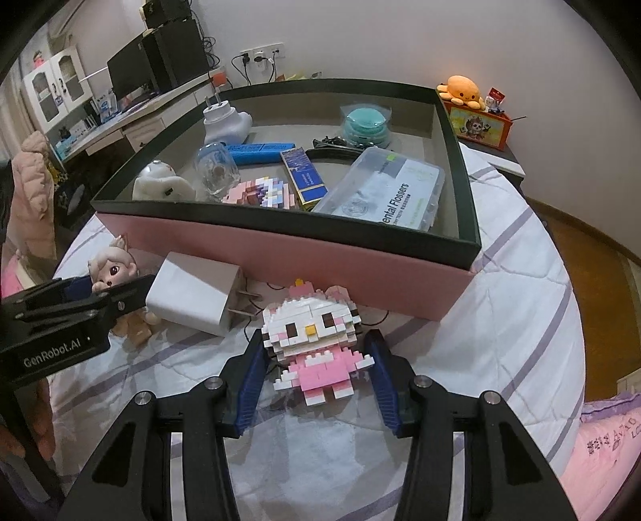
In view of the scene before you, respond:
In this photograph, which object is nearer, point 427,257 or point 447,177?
point 427,257

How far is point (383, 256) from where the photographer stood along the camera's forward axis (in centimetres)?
9.2

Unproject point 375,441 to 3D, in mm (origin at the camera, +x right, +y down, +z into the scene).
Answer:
(27, 74, 90)

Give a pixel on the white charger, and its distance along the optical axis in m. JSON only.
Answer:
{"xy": [196, 299], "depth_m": 0.121}

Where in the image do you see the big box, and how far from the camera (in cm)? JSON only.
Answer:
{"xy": [320, 256], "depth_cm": 10.4}

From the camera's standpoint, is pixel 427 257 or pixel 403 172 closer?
pixel 427 257

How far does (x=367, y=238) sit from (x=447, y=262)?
3.2 centimetres

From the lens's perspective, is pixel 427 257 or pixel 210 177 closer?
pixel 427 257

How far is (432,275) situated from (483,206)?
0.122m

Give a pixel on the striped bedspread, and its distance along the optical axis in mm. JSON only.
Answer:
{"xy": [500, 320], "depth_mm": 110}

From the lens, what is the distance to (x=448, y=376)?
3.95 inches

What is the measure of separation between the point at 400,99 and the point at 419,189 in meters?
0.169

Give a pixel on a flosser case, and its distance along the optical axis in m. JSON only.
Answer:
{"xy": [388, 192], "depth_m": 0.125}

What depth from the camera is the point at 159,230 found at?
13.2 centimetres

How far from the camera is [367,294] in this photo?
0.117 meters

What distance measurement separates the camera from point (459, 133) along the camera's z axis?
0.785 m

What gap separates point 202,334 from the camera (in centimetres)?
13.1

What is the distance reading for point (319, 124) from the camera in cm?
25.2

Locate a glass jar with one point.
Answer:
(216,168)

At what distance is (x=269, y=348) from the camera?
0.338ft

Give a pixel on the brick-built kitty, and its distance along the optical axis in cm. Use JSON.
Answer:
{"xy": [316, 336], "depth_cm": 10.0}

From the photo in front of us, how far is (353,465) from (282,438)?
35 millimetres

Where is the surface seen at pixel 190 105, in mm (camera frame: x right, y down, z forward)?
(-587, -794, 848)
